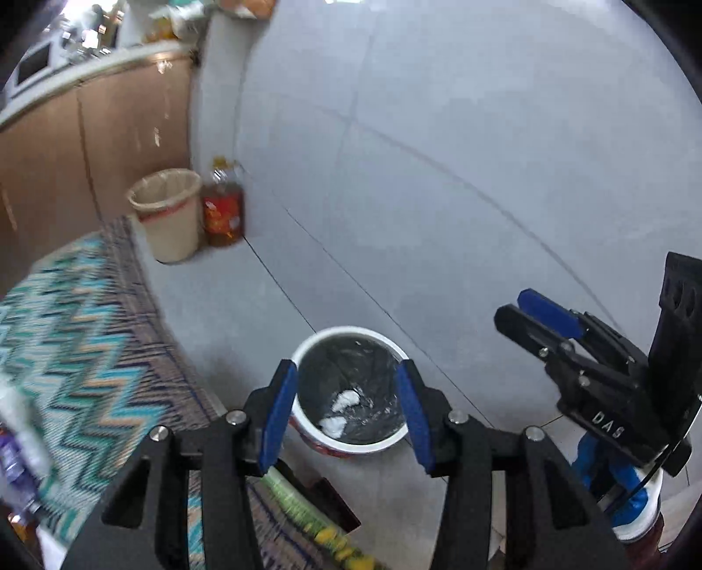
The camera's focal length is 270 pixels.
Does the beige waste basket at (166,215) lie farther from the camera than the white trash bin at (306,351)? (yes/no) Yes
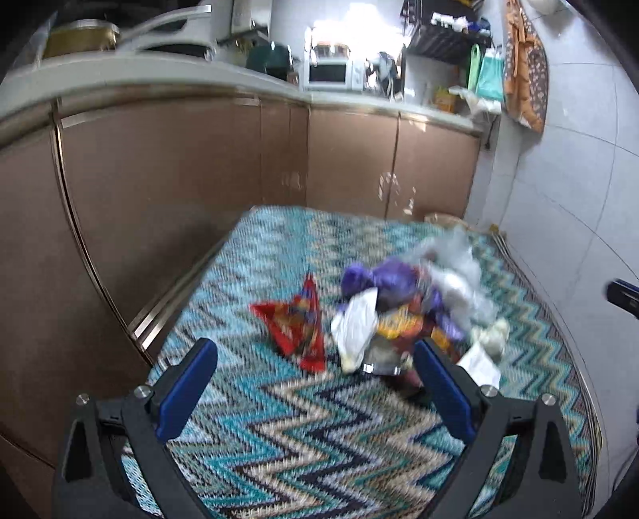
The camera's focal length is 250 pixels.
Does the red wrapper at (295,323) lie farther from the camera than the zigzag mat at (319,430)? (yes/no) Yes
